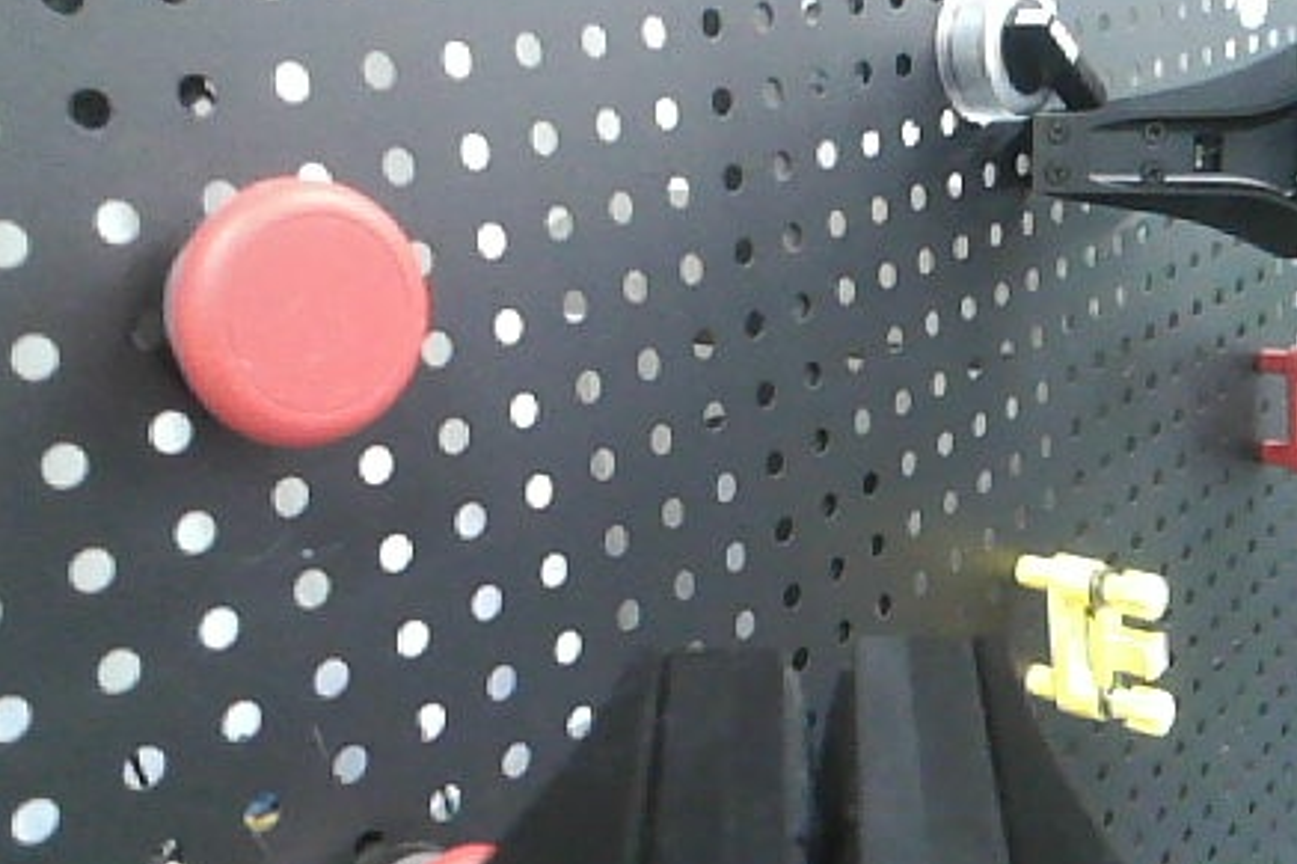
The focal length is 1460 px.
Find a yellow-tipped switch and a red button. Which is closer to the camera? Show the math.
Yellow-tipped switch: pixel (1102, 663), depth ~ 37.9 cm
Red button: pixel (298, 286), depth ~ 20.9 cm
Depths: 20.9 < 37.9
Answer: red button
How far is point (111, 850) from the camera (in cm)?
21.7
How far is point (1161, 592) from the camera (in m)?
0.378
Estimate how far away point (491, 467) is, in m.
0.262
